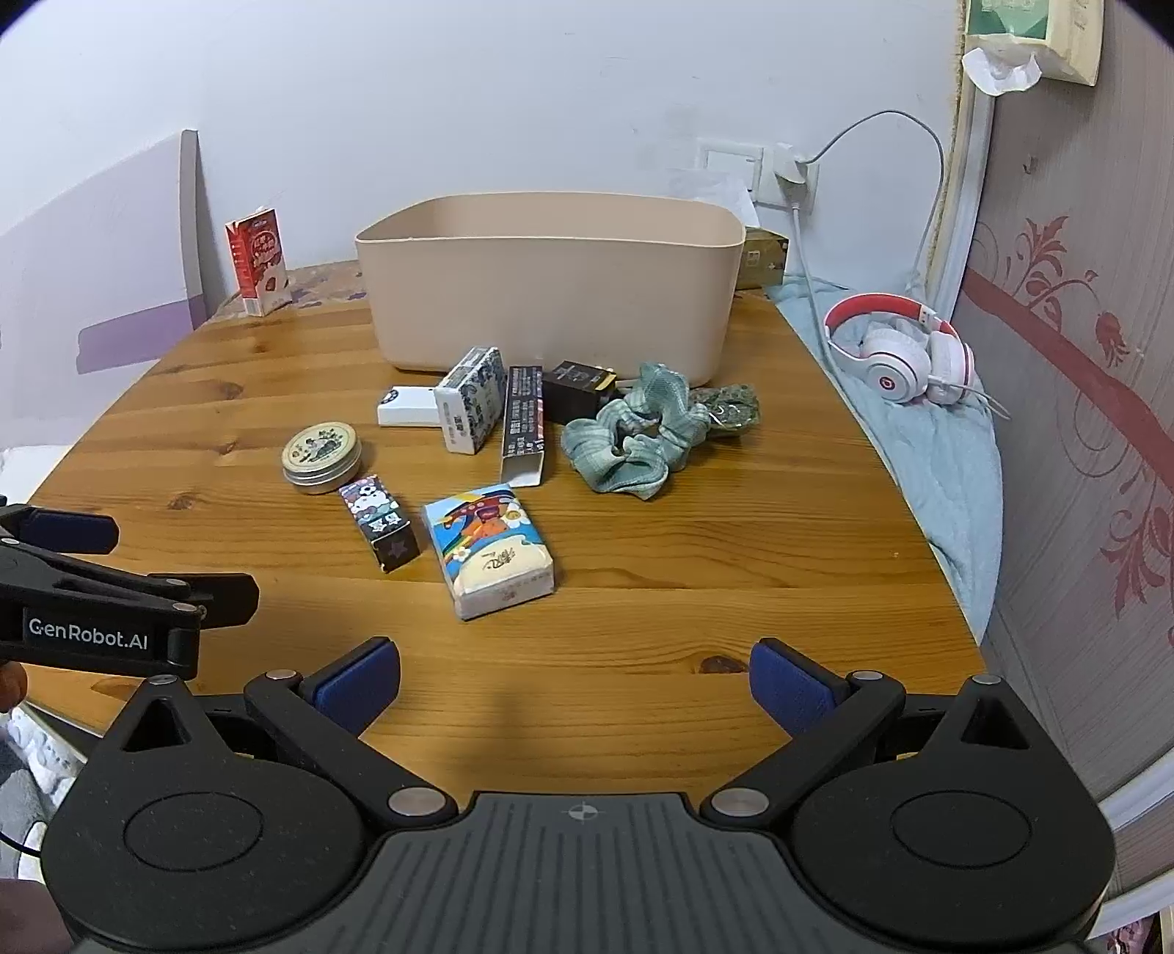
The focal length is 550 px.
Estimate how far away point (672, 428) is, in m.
0.306
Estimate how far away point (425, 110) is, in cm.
58.5
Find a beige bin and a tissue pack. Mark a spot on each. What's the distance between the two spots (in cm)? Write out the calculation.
Beige bin: pixel (551, 294), depth ≈ 35.0 cm
Tissue pack: pixel (489, 551), depth ≈ 25.0 cm
Gap across the image ≈ 16.8 cm
Depth gap = 35.0 - 25.0 = 10.0 cm
Straight-line distance = √(gap across the image² + depth gap²) = √(16.8² + 10.0²) = 19.6 cm
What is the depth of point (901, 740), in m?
0.079
